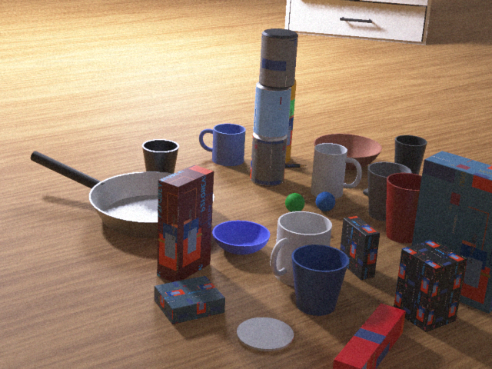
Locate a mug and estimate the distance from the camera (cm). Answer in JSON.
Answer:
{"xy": [226, 144], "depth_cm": 187.6}

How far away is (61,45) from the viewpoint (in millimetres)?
2825

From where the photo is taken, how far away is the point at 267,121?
173.8 centimetres

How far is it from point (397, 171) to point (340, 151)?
141 millimetres

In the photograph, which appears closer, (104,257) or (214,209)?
(104,257)

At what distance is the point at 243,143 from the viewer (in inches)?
74.65

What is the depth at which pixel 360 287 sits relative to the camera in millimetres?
1419

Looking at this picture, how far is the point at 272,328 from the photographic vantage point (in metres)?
1.279

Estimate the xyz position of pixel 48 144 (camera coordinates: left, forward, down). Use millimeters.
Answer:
(464, 1960, -93)

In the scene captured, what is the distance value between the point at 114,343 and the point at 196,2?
103.08 inches

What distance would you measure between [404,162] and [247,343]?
0.719 metres

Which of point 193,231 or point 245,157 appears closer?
point 193,231

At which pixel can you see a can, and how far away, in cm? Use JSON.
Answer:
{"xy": [278, 58], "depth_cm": 168.0}

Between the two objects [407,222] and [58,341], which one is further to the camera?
[407,222]

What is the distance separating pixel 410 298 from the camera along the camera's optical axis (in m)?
1.315

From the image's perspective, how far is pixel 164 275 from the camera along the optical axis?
4.617 feet

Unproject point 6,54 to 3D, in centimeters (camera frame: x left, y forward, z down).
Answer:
(77.0, 268.7, -41.9)

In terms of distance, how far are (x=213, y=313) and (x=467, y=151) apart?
3.315 feet

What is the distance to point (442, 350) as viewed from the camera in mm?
1255
